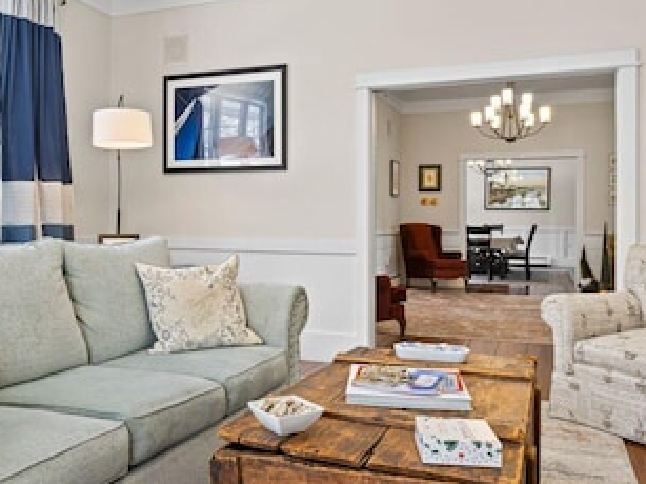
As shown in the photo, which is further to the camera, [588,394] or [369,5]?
[369,5]

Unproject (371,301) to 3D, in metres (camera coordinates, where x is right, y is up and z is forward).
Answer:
(0.33, -0.43, 4.56)

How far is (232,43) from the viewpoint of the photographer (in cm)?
483

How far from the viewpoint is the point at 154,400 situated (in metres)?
1.93

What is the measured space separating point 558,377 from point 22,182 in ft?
11.5

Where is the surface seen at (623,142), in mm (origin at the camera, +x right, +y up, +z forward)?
(1811, 605, 3991)

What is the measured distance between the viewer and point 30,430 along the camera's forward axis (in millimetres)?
1608

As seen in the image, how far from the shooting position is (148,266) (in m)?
2.84

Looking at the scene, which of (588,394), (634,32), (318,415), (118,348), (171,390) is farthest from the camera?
(634,32)

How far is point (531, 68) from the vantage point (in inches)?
163

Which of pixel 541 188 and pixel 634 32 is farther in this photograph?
pixel 541 188

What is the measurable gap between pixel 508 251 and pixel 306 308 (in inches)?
346

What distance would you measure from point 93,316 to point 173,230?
257 centimetres

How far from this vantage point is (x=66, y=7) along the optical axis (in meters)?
4.71

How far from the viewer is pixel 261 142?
4776 millimetres

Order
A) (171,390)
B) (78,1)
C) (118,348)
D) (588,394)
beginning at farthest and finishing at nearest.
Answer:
(78,1)
(588,394)
(118,348)
(171,390)

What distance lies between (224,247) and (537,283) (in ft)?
22.3

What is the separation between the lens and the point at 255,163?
15.8 feet

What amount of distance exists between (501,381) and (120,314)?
1577 millimetres

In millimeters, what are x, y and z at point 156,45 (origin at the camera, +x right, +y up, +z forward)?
(-1340, 1574, 5060)

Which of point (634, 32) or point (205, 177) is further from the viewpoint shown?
point (205, 177)

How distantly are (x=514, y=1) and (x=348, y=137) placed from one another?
137cm

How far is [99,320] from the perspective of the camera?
2573mm
